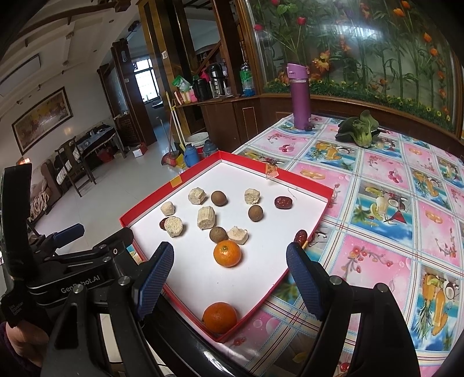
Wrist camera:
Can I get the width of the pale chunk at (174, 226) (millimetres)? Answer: Approximately 28 millimetres.
